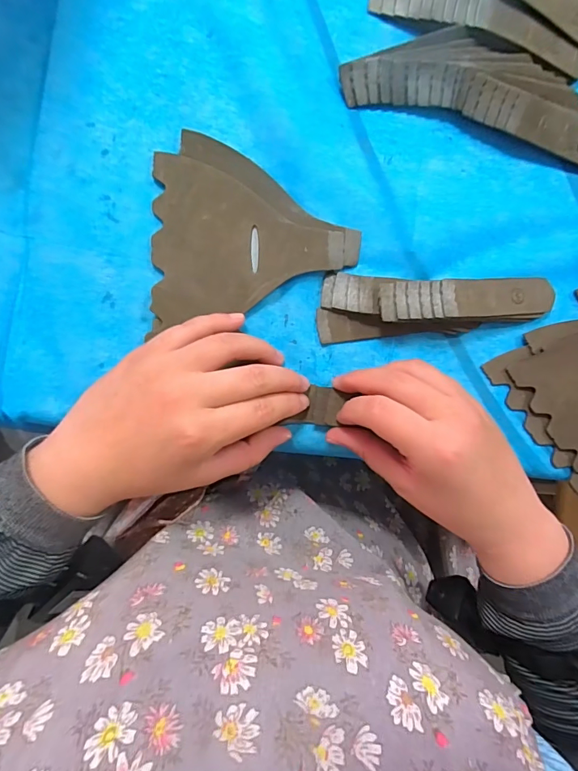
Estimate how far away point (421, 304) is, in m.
0.28
